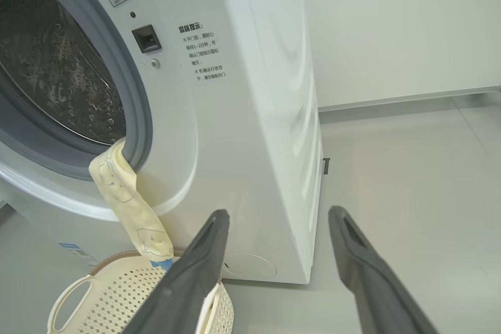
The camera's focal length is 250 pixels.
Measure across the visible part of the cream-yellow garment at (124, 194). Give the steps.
Actual size ≈ 19.6 cm
Endpoints: (105, 151), (154, 261)
Size in the image = sqrt((154 - 105)^2 + (261 - 151)^2) = 120 px
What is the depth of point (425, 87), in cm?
74.0
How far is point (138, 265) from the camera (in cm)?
50.7
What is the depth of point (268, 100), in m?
0.267
